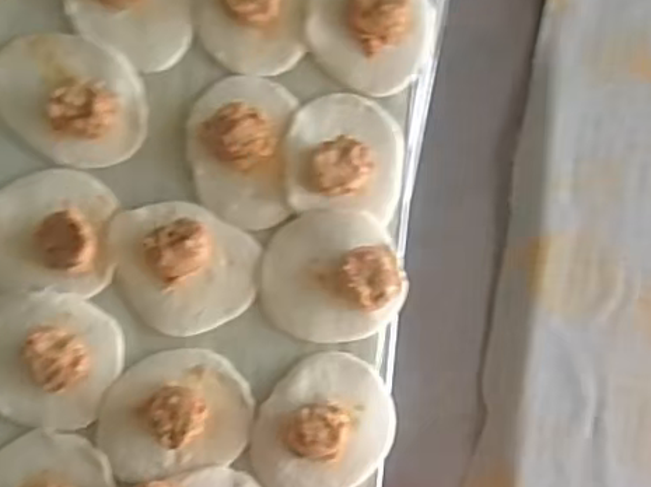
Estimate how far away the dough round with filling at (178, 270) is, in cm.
52.5
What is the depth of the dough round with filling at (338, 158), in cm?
53.9
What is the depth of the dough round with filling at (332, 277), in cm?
53.5
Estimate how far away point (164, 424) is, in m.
0.503
